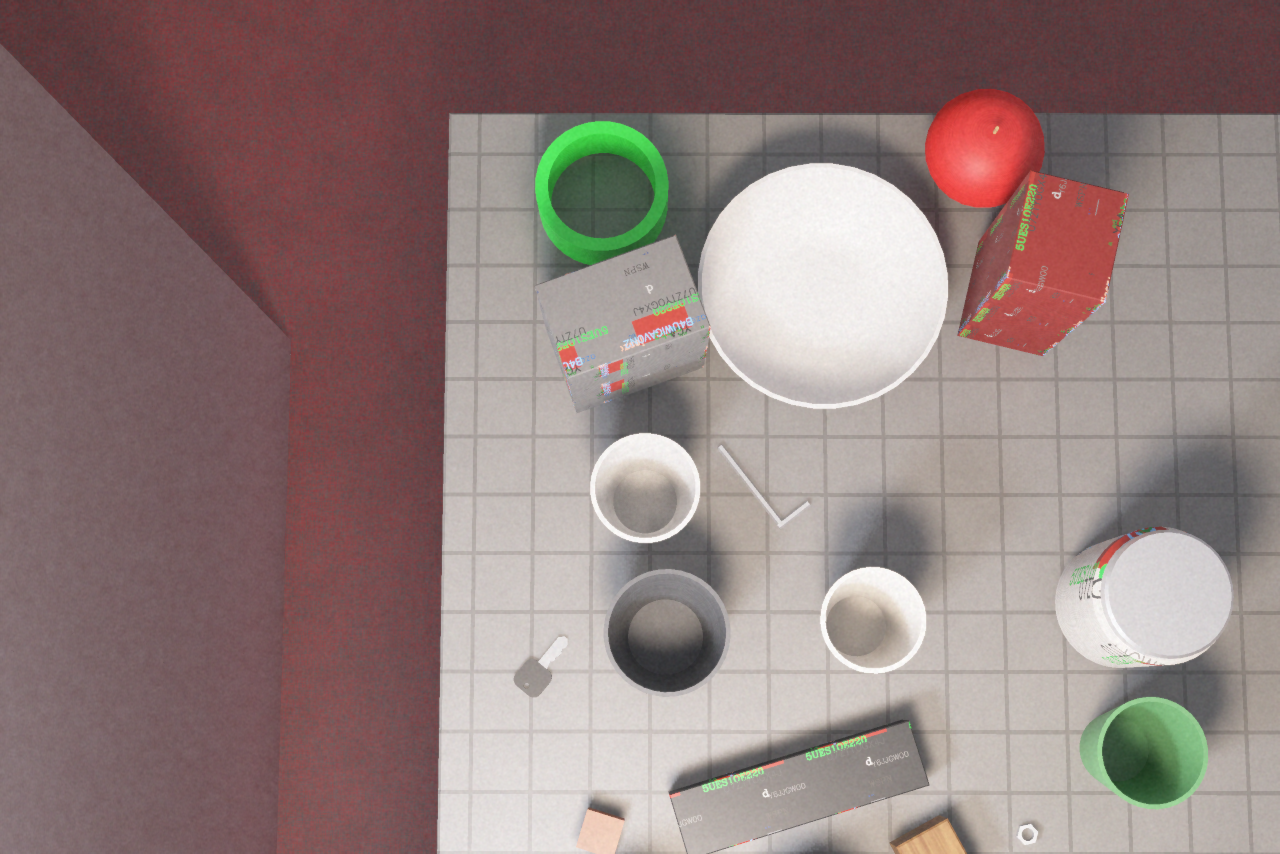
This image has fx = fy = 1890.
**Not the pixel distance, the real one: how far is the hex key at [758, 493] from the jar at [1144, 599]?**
Approximately 0.28 metres.

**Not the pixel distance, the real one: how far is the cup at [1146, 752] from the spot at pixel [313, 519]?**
Approximately 1.23 metres.

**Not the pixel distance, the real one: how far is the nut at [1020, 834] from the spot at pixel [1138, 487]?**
Approximately 0.26 metres.

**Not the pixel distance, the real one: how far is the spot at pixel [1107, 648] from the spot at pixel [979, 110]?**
Approximately 0.38 metres.

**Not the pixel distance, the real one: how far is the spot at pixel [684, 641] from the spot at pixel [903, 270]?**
Approximately 0.31 metres.

